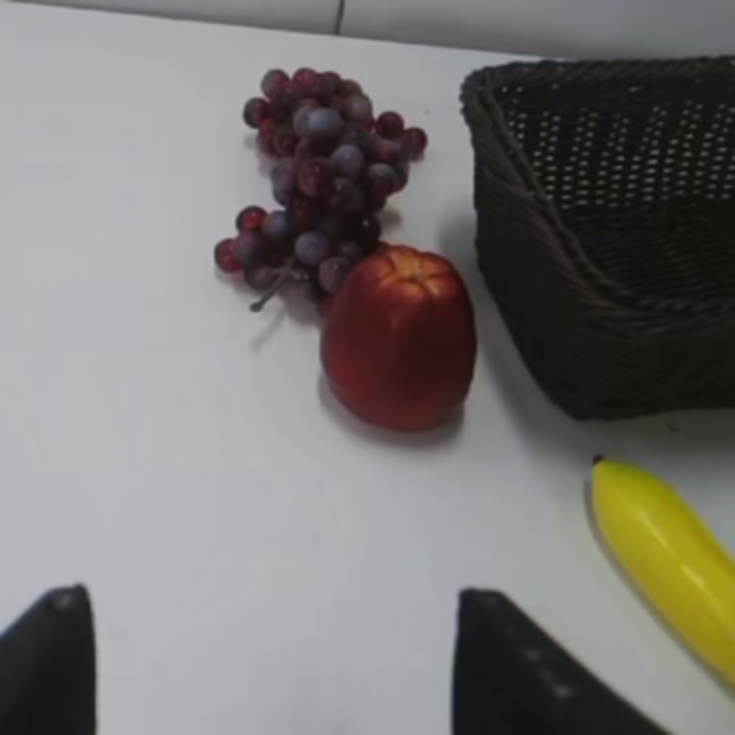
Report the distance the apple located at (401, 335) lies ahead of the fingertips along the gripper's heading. The axial distance from the jaws to the apple located at (401, 335) is 28.8 cm.
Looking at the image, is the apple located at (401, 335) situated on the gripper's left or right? In this image, the apple located at (401, 335) sits on the gripper's right.
